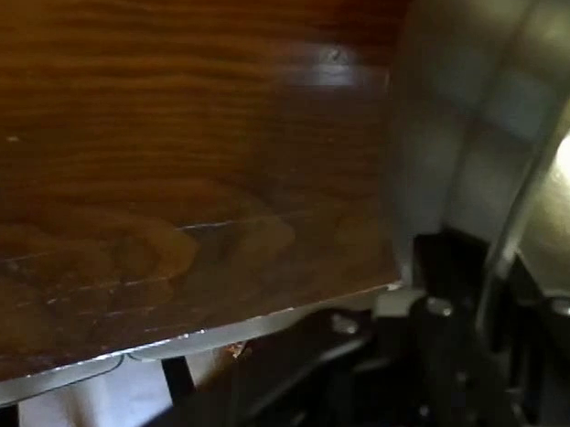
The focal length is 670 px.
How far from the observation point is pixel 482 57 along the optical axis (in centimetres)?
14.2

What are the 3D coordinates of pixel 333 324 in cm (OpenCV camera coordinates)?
(0.9, 2.0, 11.8)

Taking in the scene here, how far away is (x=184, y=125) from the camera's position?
0.304m

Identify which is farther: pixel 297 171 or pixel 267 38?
pixel 297 171

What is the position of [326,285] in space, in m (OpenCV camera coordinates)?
(0.025, 0.044, 0.406)

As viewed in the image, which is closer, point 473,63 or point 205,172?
point 473,63

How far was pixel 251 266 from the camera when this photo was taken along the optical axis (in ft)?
1.225

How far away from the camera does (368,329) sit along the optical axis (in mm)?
120

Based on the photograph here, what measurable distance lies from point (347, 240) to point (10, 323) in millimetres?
180

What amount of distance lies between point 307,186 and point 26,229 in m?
0.135

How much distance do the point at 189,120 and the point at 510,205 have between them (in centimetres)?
19.4

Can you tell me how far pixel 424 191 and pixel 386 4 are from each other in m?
0.163

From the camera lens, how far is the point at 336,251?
0.391 m

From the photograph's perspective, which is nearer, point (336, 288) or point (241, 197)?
point (241, 197)

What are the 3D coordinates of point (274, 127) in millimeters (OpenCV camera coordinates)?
(-4, -41, 321)

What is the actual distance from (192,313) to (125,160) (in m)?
0.110

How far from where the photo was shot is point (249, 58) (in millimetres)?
294

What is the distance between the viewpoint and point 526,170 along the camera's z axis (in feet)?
0.433

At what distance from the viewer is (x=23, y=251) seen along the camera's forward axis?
317 millimetres

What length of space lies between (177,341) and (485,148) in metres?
0.282

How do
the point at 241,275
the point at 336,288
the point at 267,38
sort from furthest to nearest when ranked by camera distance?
the point at 336,288, the point at 241,275, the point at 267,38

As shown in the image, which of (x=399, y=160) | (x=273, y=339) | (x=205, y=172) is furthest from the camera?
(x=205, y=172)

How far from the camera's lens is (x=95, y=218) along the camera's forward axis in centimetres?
32.0
